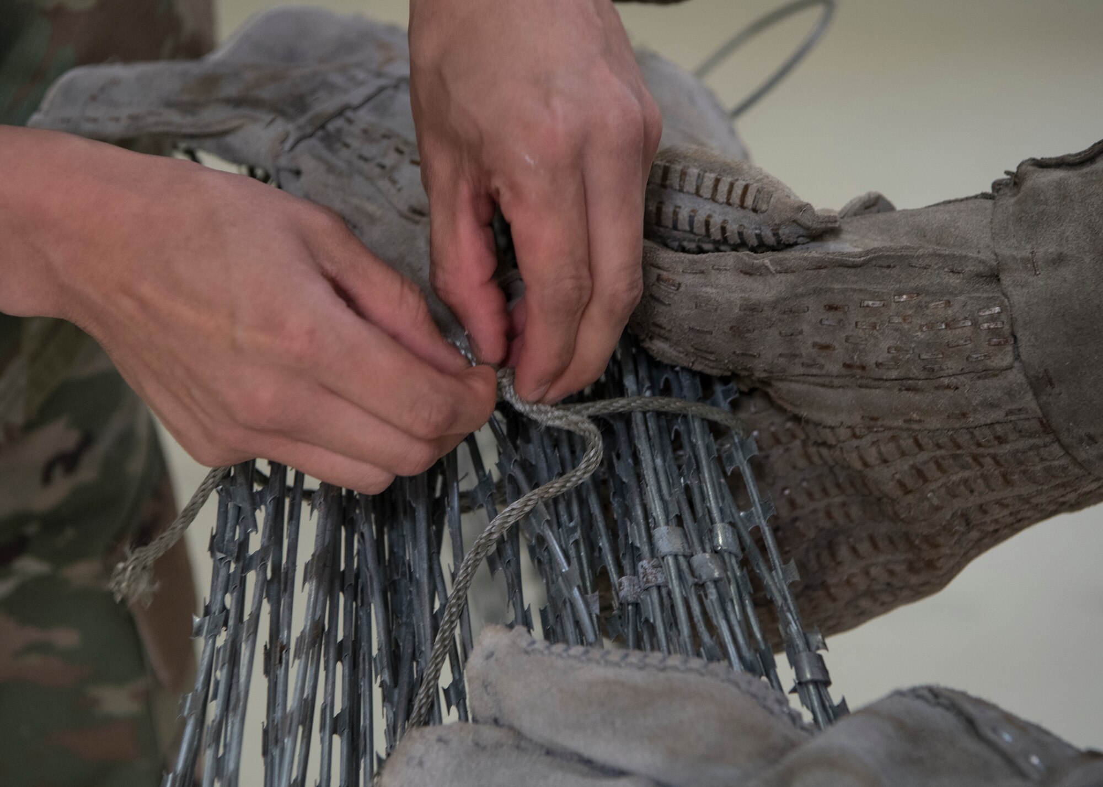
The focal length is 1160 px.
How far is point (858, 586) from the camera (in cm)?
51.3
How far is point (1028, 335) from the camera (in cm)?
41.1
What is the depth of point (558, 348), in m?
0.45
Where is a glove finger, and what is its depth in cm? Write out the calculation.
Position in the image: (723, 205)
Endpoints: (648, 189), (834, 227)
Size in the image = √((834 − 648)² + (227 − 189)²) = 190 px
True size ≈ 7.5 cm
Distance from the camera = focal length × true size / size in the image = 1160 × 7.5 / 190 = 45.8 cm
